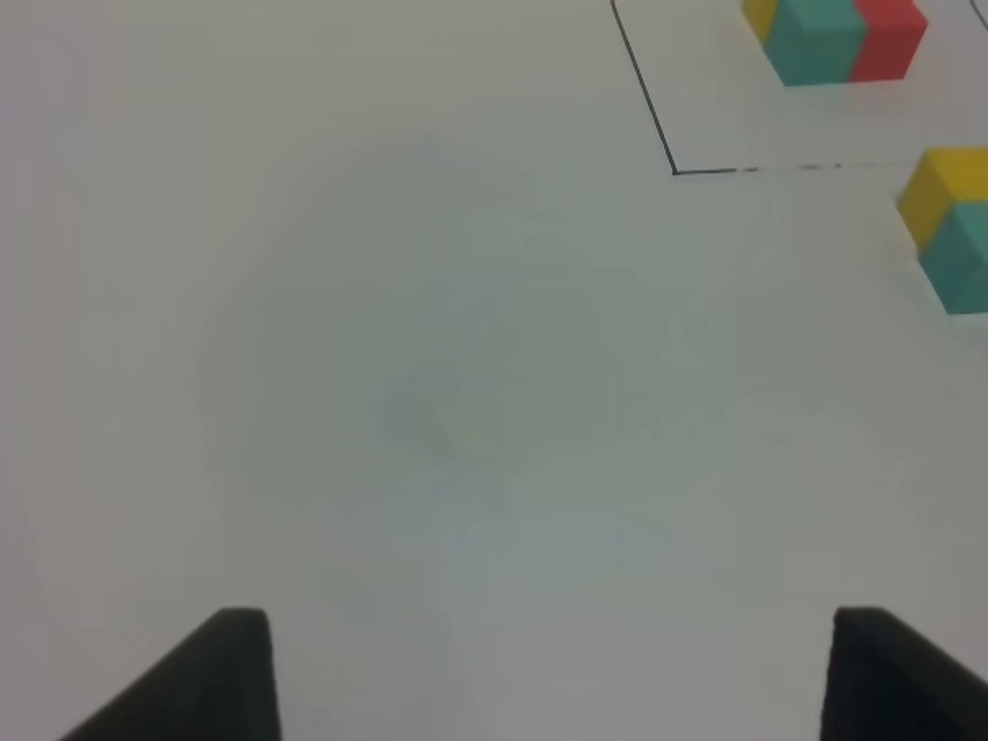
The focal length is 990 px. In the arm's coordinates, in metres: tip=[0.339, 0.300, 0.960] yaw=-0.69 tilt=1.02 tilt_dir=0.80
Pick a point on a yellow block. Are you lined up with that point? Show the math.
Yellow block: pixel (951, 175)
Where the gripper would land if lowered straight down: below the image
Offset right in the image ≈ 0.230 m
Offset up in the image ≈ 0.322 m
Image right, in the arm's axes = (cos(yaw), sin(yaw)) = (cos(-0.69), sin(-0.69)) = (0.771, -0.637)
Image up, in the arm's axes = (-sin(yaw), cos(yaw)) = (0.637, 0.771)
Move = offset right × image right + offset up × image up = 0.230 × (0.771, -0.637) + 0.322 × (0.637, 0.771) = (0.382, 0.102) m
Target = tip + move = (0.339, 0.300) + (0.382, 0.102) = (0.721, 0.402) m
Length of the move = √(0.382² + 0.102²) = 0.395 m
Lined up (within 0.02 m)? 0.395 ≥ 0.02, so no
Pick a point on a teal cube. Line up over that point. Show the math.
Teal cube: pixel (983, 260)
Where the gripper would land if lowered straight down: below the image
Offset right in the image ≈ 0.230 m
Offset up in the image ≈ 0.265 m
Image right, in the arm's axes = (cos(yaw), sin(yaw)) = (cos(-0.69), sin(-0.69)) = (0.771, -0.637)
Image up, in the arm's axes = (-sin(yaw), cos(yaw)) = (0.637, 0.771)
Move = offset right × image right + offset up × image up = 0.230 × (0.771, -0.637) + 0.265 × (0.637, 0.771) = (0.346, 0.058) m
Target = tip + move = (0.339, 0.300) + (0.346, 0.058) = (0.685, 0.358) m
Length of the move = √(0.346² + 0.058²) = 0.351 m
Lined up already (within 0.02 m)? 0.351 ≥ 0.02, so no
